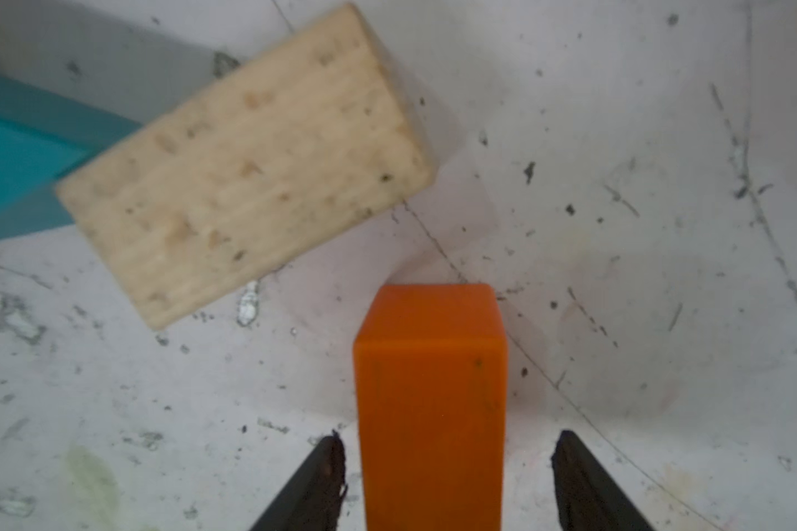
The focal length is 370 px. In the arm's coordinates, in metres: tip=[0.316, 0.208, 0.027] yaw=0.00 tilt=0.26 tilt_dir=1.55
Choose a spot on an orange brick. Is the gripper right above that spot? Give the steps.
Orange brick: pixel (430, 407)
Going straight down, the gripper lands at: (445, 458)
Offset right in the picture ≈ -0.003 m
Offset up in the picture ≈ 0.026 m
Picture right, in the arm's axes = (cos(yaw), sin(yaw)) = (cos(0.00), sin(0.00)) = (1.000, 0.000)
Picture up, in the arm's axes = (-sin(yaw), cos(yaw)) = (0.000, 1.000)
Move = offset right × picture right + offset up × picture up = -0.003 × (1.000, 0.000) + 0.026 × (0.000, 1.000) = (-0.003, 0.026) m
New position = tip + move = (0.316, 0.208) + (-0.003, 0.026) = (0.313, 0.234) m
Distance to move = √((-0.003)² + 0.026²) = 0.026 m
Lined up (within 0.02 m)? 0.026 ≥ 0.02, so no
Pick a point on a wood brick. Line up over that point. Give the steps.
Wood brick: pixel (244, 166)
Going straight down, the gripper lands at: (445, 458)
Offset right in the picture ≈ -0.034 m
Offset up in the picture ≈ 0.068 m
Picture right, in the arm's axes = (cos(yaw), sin(yaw)) = (cos(0.00), sin(0.00)) = (1.000, 0.000)
Picture up, in the arm's axes = (-sin(yaw), cos(yaw)) = (0.000, 1.000)
Move = offset right × picture right + offset up × picture up = -0.034 × (1.000, 0.000) + 0.068 × (0.000, 1.000) = (-0.034, 0.068) m
New position = tip + move = (0.316, 0.208) + (-0.034, 0.068) = (0.282, 0.276) m
Distance to move = √((-0.034)² + 0.068²) = 0.076 m
Already lined up (within 0.02 m)? 0.076 ≥ 0.02, so no
